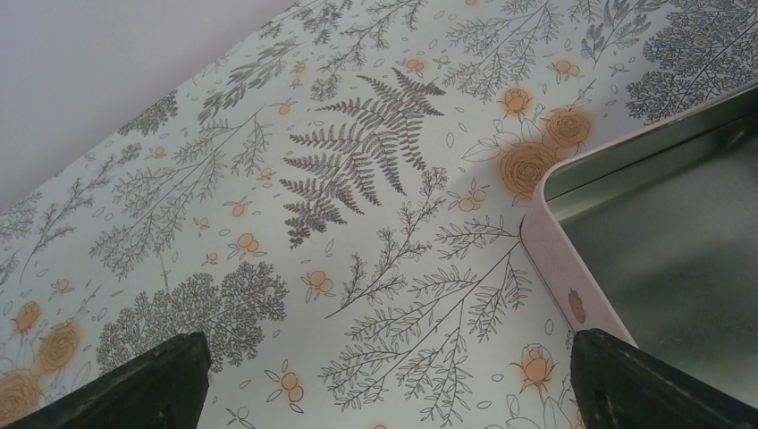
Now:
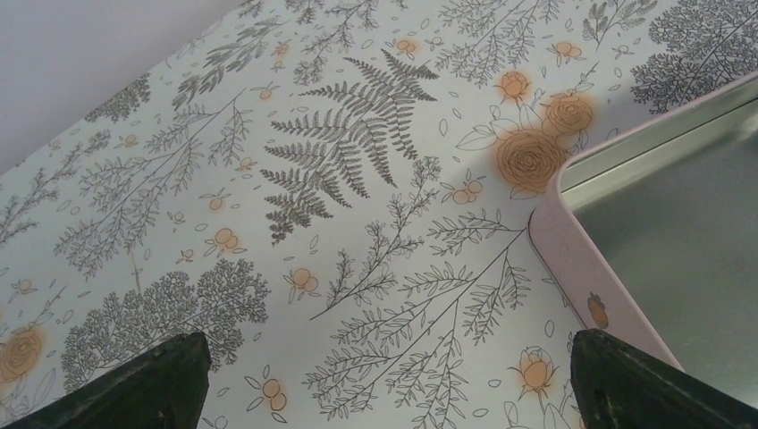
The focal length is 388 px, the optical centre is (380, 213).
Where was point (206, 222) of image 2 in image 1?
[229, 228]
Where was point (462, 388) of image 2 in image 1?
[467, 382]
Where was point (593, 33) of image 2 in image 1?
[590, 52]
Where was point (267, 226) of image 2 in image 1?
[286, 231]
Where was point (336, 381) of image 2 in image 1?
[350, 374]
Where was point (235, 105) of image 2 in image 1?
[256, 119]
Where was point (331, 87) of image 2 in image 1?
[345, 102]
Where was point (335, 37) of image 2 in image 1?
[349, 57]
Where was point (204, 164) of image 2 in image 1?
[227, 174]
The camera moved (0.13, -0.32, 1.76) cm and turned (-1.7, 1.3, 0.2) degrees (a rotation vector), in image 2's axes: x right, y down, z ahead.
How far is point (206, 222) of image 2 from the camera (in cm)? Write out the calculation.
In image 1: (229, 228)
Lens distortion: small
Without the rotation = (229, 228) rotated by (1.7, -1.3, -0.2) degrees = (219, 217)
Shift in x = 219 - 206 = 13 px
Pixels from centre = 219 - 380 = -161 px
Depth = (focal length · move right - pixels from centre · move ahead) / shift = (388 · 0.13 - (-161) · 1.76) / 13 = (50.44 - (-283.36)) / 13 = 333.8 / 13 = 25.7 cm
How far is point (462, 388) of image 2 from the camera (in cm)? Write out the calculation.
In image 1: (467, 382)
Lens distortion: small
Without the rotation = (467, 382) rotated by (1.7, -1.3, -0.2) degrees = (457, 367)
Shift in y = 367 - 388 = -21 px
Pixels from centre = 367 - 213 = 154 px
Depth = (focal length · move down - pixels from centre · move ahead) / shift = (388 · (-0.32) - 154 · 1.76) / (-21) = (-124.16 - 271.04) / (-21) = -395.2 / (-21) = 18.8 cm
